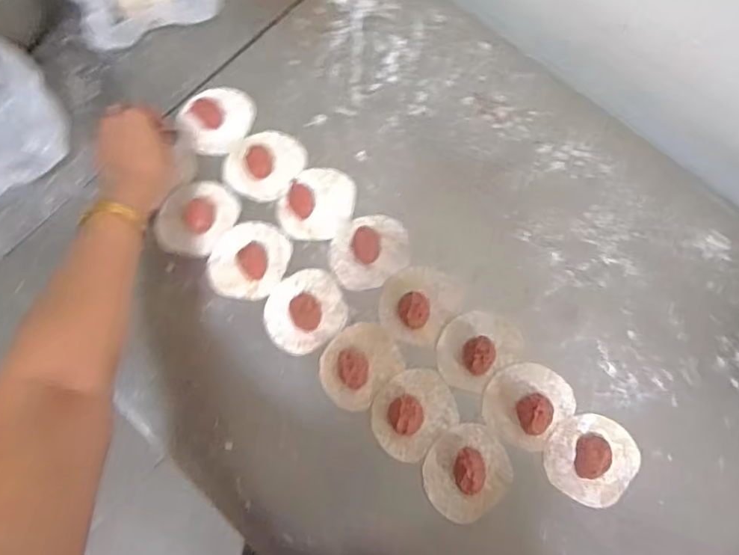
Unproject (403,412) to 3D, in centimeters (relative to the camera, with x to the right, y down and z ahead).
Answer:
(3.2, 13.0, 53.3)

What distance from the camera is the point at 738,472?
548 mm

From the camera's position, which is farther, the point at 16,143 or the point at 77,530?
the point at 16,143

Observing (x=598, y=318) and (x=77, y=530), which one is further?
(x=598, y=318)

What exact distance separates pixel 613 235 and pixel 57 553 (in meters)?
0.577

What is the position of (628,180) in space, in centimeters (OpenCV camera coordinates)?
(28.8, -10.8, 63.2)

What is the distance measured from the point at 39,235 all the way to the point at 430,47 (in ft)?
1.663

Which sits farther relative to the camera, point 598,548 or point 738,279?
point 738,279

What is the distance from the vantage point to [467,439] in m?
0.547

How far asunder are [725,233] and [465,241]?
0.917ft

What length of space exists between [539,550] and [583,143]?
433 mm

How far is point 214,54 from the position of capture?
69.1 centimetres

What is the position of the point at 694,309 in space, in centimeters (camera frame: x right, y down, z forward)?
(34.1, 3.3, 60.0)

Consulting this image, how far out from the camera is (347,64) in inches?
26.15

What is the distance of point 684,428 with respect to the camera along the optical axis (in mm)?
559

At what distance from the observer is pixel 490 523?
0.528 metres

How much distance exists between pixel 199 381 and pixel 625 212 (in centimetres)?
49.3

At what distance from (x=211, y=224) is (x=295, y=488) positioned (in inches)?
11.32

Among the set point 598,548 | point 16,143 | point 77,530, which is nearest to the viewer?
point 77,530

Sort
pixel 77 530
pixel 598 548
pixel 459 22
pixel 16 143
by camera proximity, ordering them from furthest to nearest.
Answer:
1. pixel 459 22
2. pixel 16 143
3. pixel 598 548
4. pixel 77 530

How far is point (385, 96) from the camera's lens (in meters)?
0.654

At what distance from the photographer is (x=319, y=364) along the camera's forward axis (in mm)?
560

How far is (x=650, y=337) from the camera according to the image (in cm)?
59.0
